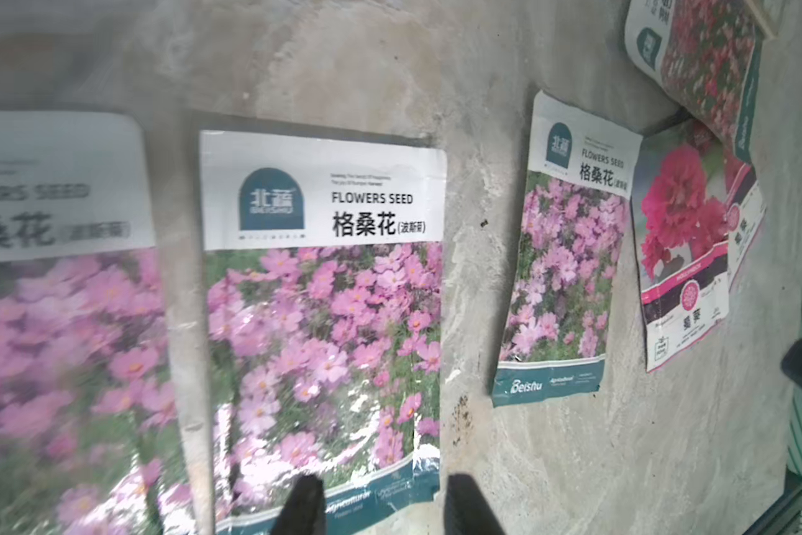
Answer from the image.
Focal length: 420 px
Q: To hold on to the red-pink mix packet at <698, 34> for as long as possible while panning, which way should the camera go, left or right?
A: right
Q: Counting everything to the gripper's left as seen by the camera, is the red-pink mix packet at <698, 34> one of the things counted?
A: no
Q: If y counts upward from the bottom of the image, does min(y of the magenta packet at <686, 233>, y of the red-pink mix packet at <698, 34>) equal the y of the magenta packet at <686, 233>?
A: yes
